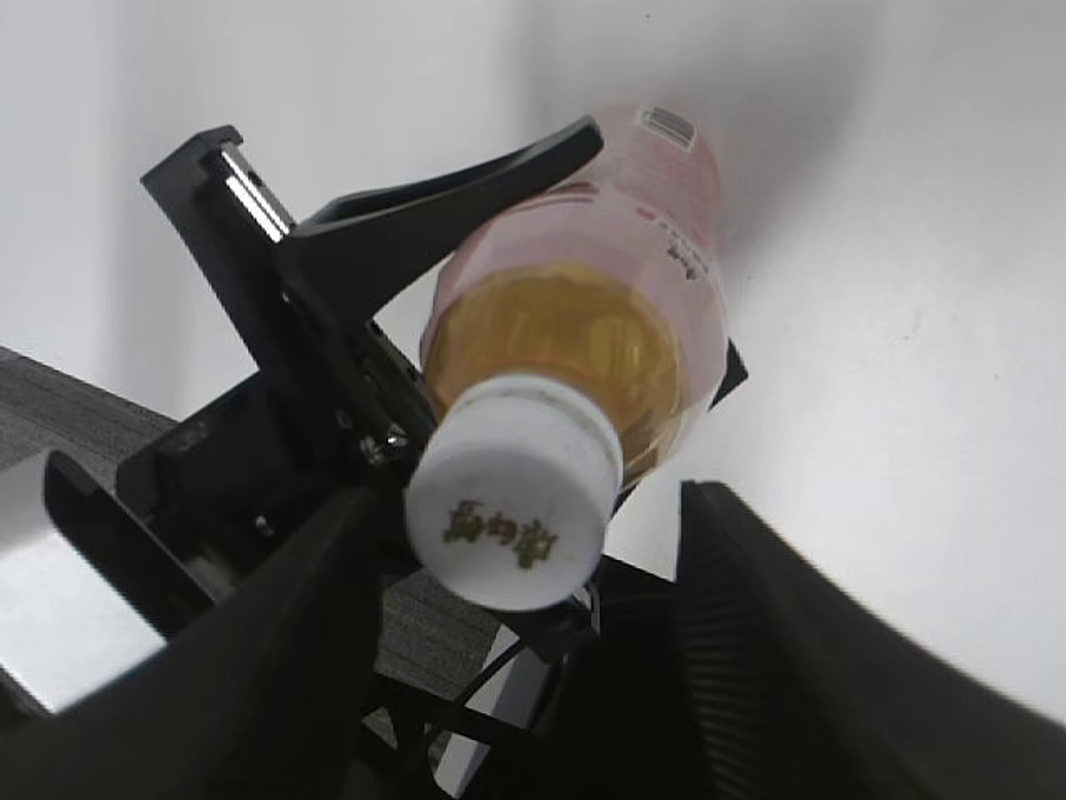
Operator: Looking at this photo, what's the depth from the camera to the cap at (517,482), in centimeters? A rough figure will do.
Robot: 10cm
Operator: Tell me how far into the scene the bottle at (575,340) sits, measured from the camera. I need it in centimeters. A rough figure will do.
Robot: 13cm
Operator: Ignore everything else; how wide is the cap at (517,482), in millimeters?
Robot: 26mm
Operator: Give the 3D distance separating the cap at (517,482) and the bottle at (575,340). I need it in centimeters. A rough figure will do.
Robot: 3cm
